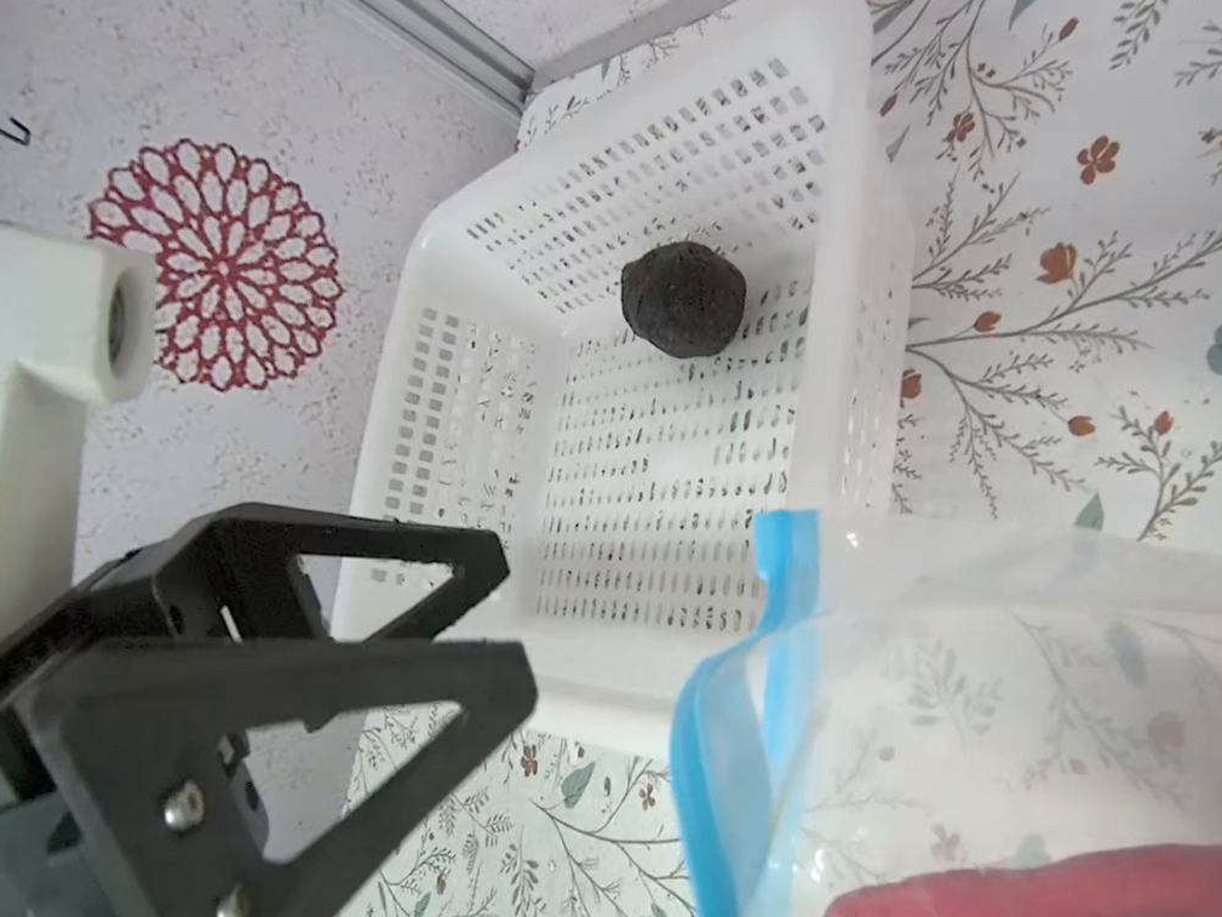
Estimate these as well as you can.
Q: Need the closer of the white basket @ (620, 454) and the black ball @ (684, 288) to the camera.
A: the black ball
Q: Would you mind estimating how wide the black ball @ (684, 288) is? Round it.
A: 6 centimeters
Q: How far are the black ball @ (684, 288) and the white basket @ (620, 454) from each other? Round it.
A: 12 centimeters
